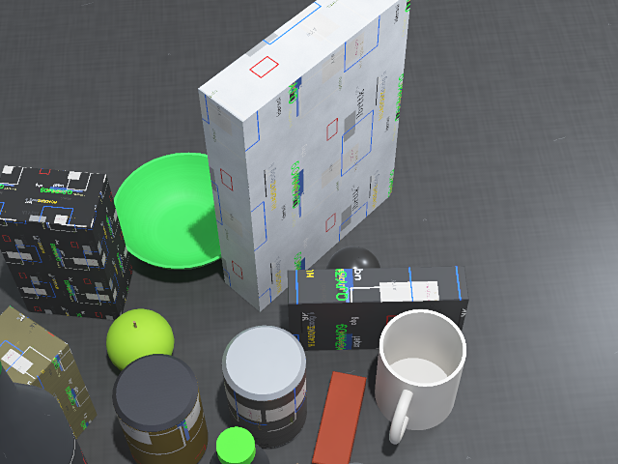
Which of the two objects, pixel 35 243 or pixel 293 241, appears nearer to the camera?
pixel 35 243

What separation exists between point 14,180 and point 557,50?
679 mm

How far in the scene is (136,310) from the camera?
1.002 meters

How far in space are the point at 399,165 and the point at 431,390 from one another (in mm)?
331

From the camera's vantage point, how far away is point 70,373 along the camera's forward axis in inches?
35.87

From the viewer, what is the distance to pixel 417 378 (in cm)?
101.4

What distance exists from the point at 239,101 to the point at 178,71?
44.7cm

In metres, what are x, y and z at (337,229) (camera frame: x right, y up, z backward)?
(0.030, 0.003, -1.088)

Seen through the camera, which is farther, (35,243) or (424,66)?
(424,66)

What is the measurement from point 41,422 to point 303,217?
1.131 feet

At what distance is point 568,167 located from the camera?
116.6 cm

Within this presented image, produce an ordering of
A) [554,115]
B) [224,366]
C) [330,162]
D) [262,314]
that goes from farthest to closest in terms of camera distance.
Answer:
[554,115] > [262,314] > [330,162] > [224,366]

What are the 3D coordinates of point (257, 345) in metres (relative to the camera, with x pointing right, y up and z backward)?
(-0.046, -0.100, -0.916)

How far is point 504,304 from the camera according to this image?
106.6 cm

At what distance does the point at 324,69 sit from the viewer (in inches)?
34.13

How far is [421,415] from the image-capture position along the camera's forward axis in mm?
959

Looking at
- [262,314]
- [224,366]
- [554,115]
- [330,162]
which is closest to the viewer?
[224,366]

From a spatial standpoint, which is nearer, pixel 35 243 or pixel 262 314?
pixel 35 243

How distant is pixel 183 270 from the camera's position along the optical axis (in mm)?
1092

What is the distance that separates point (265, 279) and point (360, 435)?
17.7 centimetres

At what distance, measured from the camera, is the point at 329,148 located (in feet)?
3.155

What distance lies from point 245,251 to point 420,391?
0.211 m

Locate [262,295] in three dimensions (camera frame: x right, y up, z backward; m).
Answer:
(-0.047, -0.063, -1.041)
